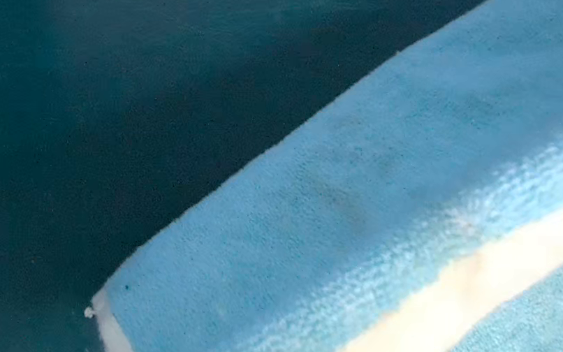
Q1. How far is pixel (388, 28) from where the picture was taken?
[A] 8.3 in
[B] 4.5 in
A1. A

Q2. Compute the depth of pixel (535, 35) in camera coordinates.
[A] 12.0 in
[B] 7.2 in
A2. B

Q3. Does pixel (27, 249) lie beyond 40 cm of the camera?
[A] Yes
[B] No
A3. B

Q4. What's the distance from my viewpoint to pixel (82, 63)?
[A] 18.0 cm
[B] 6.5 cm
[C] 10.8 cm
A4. A

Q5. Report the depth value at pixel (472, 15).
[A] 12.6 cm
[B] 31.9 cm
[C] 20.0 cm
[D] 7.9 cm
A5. C

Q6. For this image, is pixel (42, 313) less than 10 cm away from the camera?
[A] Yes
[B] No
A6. B

